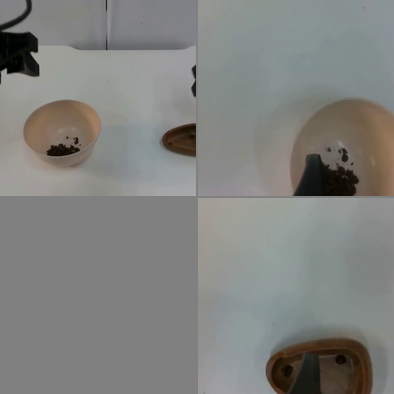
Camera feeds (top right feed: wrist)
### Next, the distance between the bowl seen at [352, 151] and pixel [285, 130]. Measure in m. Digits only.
0.090

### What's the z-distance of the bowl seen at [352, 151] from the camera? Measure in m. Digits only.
0.321

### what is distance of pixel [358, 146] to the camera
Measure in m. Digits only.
0.327

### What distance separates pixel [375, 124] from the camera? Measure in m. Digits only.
0.286

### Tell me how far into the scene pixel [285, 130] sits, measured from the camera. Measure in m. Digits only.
0.306

